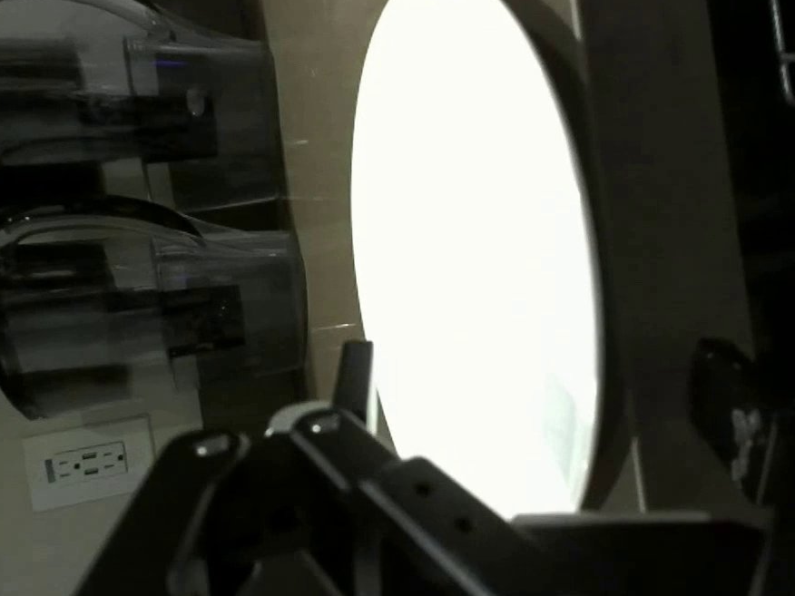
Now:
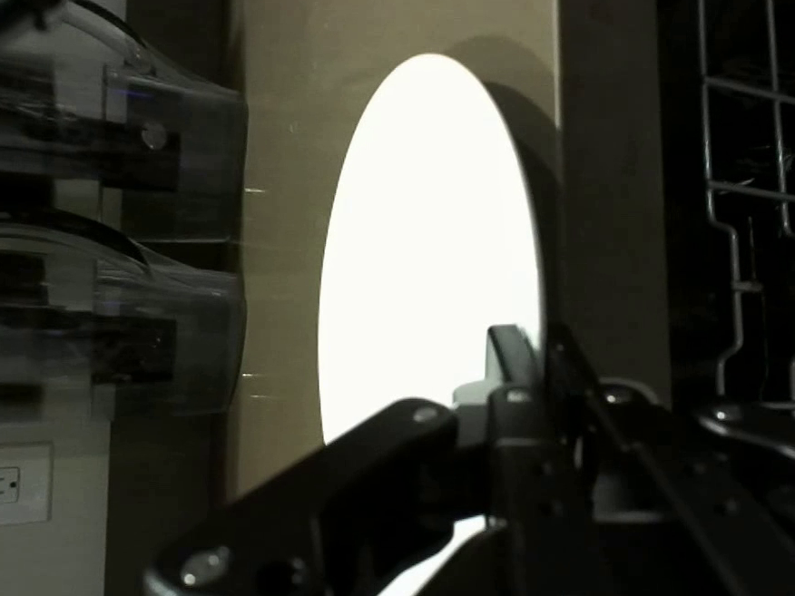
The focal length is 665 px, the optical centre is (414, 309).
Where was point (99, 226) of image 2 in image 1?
[148, 205]
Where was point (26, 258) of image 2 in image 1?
[86, 247]
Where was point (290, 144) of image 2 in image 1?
[317, 89]
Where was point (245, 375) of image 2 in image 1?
[313, 329]
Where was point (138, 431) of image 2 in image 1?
[225, 395]
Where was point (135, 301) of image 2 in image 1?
[197, 273]
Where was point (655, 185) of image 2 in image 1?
[707, 74]
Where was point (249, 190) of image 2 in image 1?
[288, 142]
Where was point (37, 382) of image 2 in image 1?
[119, 363]
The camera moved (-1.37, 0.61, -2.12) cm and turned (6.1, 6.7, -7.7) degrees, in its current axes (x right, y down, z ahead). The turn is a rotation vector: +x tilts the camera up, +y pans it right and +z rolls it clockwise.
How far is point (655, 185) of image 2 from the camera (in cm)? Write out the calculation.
Same point in image 1: (707, 74)
Lens distortion: small
With the camera's turn undone = (707, 74) rotated by (-6.1, -6.7, 7.7) degrees = (634, 192)
Shift in x = 634 - 655 = -21 px
Pixels from centre = 634 - 414 = 220 px
Depth = (focal length × move right - pixels from centre × move ahead) / shift = (665 × (-1.37) - 220 × (-2.12)) / (-21) = (-911.05 - (-466.4)) / (-21) = -444.65 / (-21) = 21.2 cm
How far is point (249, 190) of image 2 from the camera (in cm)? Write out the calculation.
Same point in image 1: (288, 142)
Lens distortion: small
With the camera's turn undone = (288, 142) rotated by (-6.1, -6.7, 7.7) degrees = (228, 191)
Shift in x = 228 - 249 = -21 px
Pixels from centre = 228 - 414 = -186 px
Depth = (focal length × move right - pixels from centre × move ahead) / shift = (665 × (-1.37) - (-186) × (-2.12)) / (-21) = (-911.05 - 394.32) / (-21) = -1305.37 / (-21) = 62.2 cm
